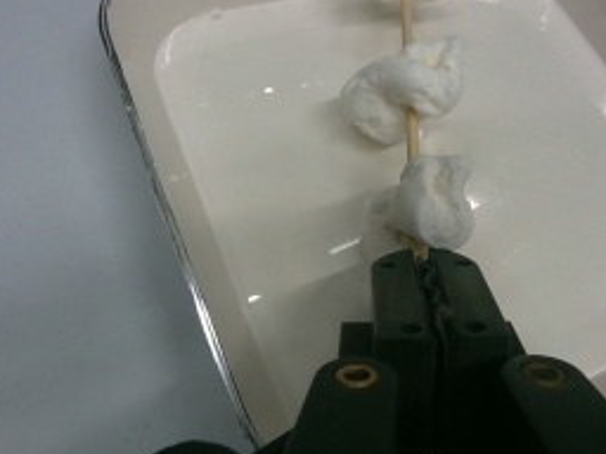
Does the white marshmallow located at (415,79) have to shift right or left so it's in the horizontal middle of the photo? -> left
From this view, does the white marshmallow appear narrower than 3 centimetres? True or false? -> true
